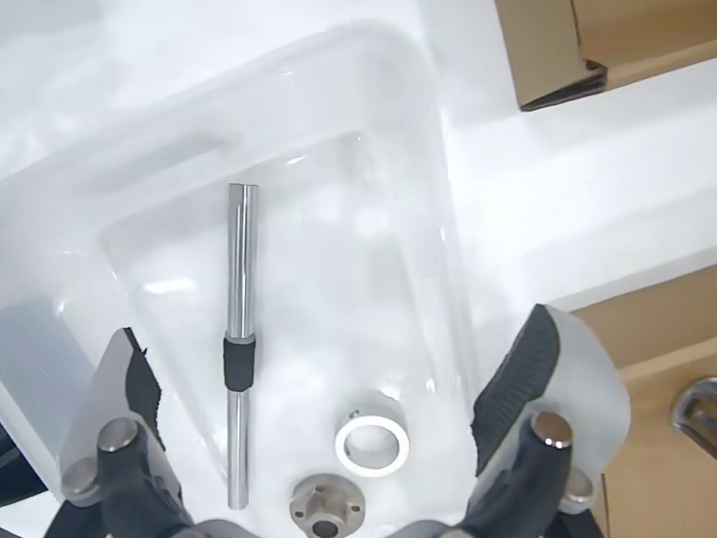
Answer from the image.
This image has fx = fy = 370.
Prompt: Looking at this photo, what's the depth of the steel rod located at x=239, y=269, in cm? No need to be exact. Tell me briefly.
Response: Maybe 22 cm.

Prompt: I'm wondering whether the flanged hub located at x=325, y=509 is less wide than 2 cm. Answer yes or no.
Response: No

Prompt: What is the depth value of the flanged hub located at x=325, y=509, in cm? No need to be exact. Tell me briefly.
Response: Close to 26 cm.

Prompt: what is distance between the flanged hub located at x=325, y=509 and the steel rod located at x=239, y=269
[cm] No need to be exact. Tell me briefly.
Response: Somewhere around 18 cm.

